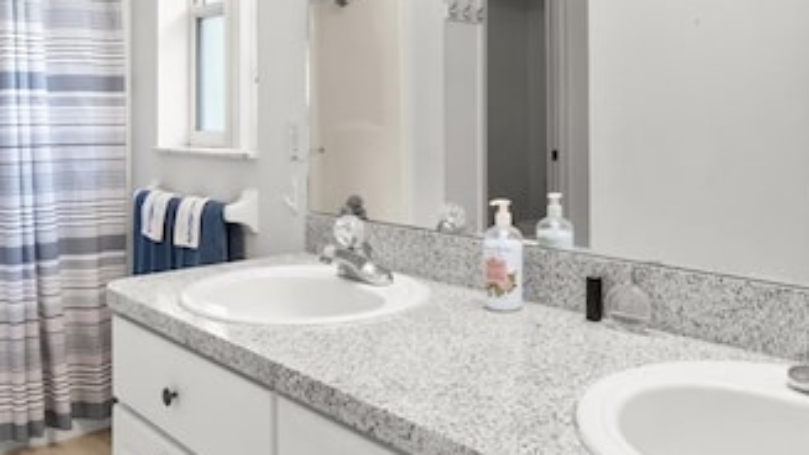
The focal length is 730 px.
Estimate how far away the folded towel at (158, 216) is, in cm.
230.7
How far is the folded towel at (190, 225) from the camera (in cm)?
215.6
